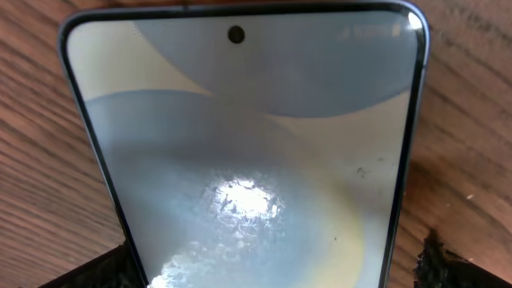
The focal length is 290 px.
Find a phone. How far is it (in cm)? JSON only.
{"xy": [247, 100], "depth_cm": 6.8}
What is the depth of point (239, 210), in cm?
8.2
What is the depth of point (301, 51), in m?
0.063
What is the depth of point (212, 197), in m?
0.080
